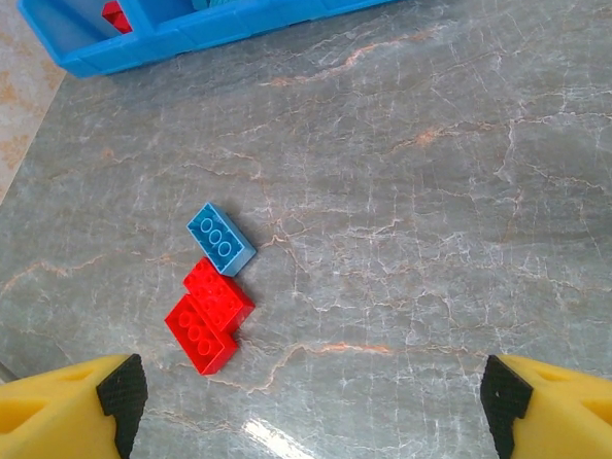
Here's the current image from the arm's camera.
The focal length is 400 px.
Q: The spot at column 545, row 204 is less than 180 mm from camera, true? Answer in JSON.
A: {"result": false}
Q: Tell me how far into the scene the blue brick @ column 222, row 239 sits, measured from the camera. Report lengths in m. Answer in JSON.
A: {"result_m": 0.352}
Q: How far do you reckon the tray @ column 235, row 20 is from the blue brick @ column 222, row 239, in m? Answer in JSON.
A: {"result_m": 0.214}
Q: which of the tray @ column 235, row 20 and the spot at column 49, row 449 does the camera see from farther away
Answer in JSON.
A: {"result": "tray @ column 235, row 20"}
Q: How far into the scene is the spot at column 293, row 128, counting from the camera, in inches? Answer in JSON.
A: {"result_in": 14.9}
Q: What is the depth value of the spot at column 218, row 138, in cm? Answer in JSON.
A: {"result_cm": 41.6}
